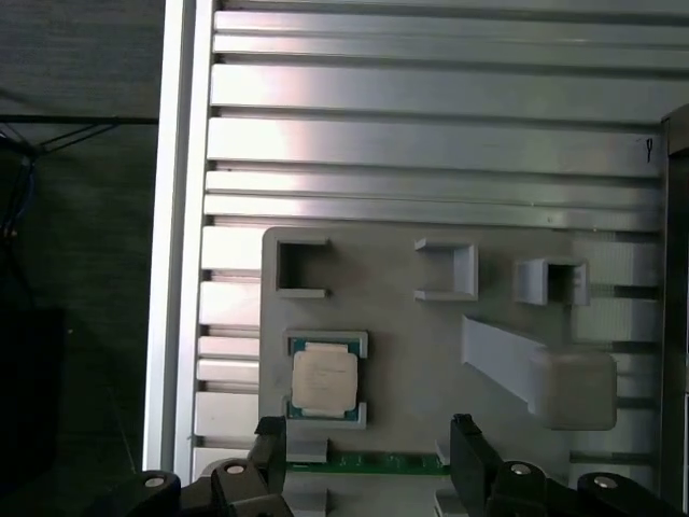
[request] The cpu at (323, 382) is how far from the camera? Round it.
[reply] 28 centimeters.
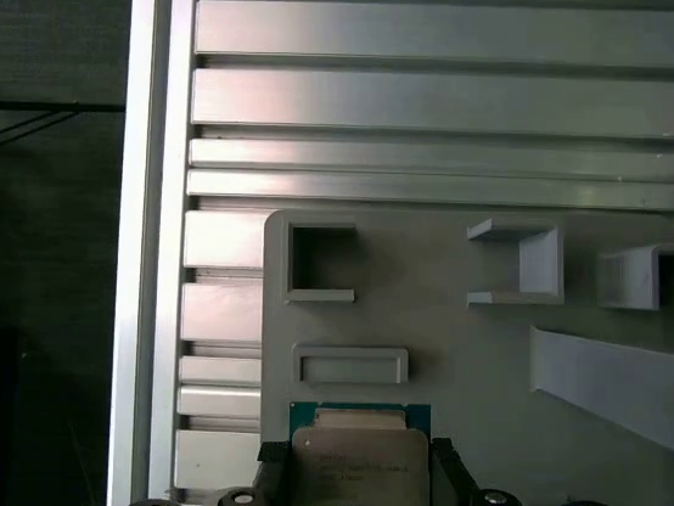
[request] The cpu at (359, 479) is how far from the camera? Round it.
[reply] 15 centimeters.
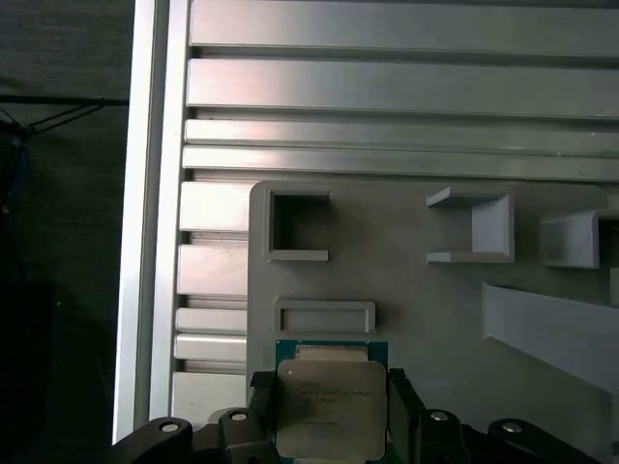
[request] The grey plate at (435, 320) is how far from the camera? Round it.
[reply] 23 centimeters.
